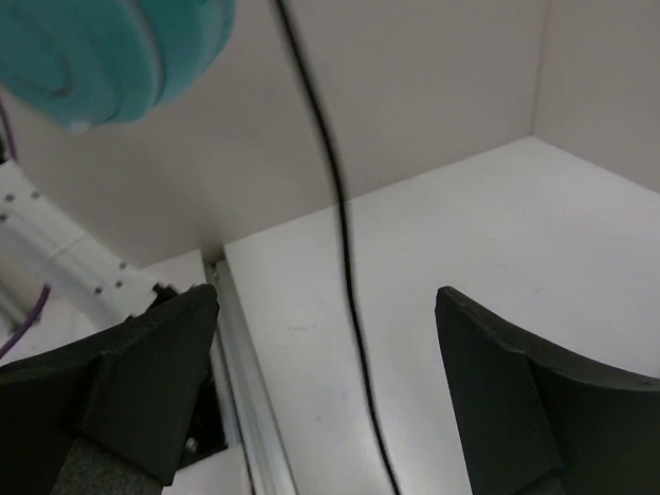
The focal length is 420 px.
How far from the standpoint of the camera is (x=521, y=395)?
79 millimetres

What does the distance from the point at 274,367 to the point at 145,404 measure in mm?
449

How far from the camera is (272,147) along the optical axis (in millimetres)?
700

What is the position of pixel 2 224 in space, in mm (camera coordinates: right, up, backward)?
(-287, 20, -367)

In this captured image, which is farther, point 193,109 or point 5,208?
point 193,109

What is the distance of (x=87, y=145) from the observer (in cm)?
59.5

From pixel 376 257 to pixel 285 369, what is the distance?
232 mm

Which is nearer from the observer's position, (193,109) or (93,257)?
(93,257)

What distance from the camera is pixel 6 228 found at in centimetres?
37.0

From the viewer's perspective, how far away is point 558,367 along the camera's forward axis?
2.96 inches

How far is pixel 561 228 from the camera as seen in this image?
637mm

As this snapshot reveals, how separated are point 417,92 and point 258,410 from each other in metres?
0.59

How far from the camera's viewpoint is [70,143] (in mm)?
587

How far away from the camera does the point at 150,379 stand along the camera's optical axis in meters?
0.10

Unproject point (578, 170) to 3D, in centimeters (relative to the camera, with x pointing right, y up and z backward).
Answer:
(46.1, 14.2, -75.2)

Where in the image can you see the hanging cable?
(343, 208)

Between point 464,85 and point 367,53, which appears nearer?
point 367,53

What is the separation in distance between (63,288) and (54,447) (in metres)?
0.39
